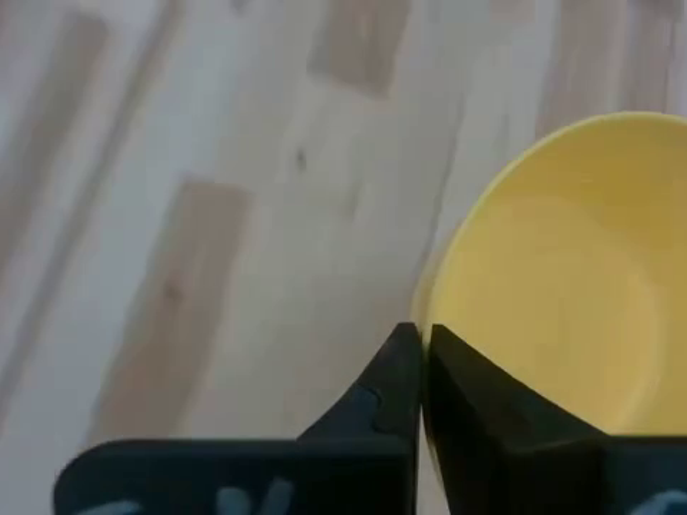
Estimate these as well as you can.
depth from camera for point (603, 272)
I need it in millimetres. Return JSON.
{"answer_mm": 144}

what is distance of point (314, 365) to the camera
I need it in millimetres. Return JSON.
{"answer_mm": 223}

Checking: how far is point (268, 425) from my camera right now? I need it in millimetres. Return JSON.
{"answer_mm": 217}

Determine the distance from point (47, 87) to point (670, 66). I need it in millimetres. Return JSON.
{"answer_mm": 353}

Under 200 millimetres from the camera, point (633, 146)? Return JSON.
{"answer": true}

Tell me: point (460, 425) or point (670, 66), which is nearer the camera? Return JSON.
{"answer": "point (460, 425)"}

